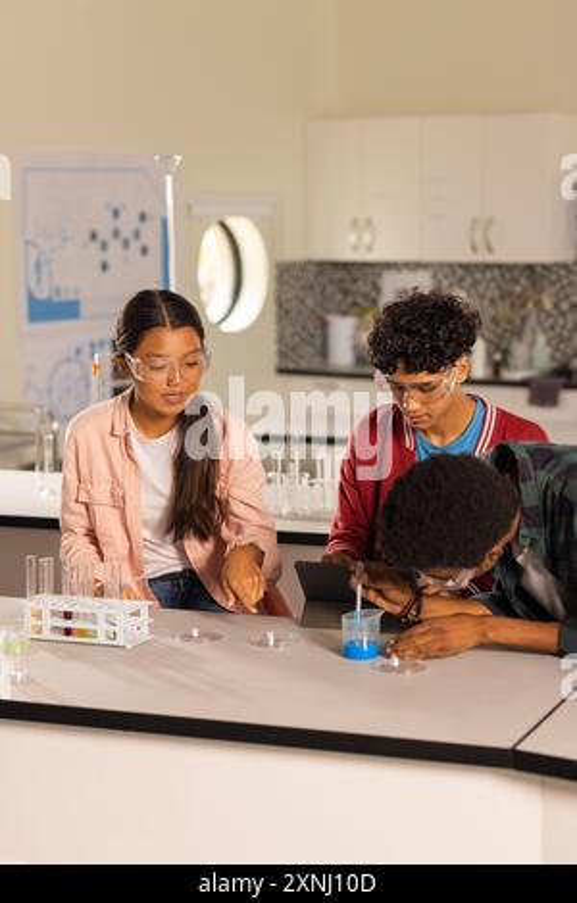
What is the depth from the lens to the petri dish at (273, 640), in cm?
336.9
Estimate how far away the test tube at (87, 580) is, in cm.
350.6
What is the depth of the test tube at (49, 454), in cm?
533.2
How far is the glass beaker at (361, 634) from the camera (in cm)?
323.2
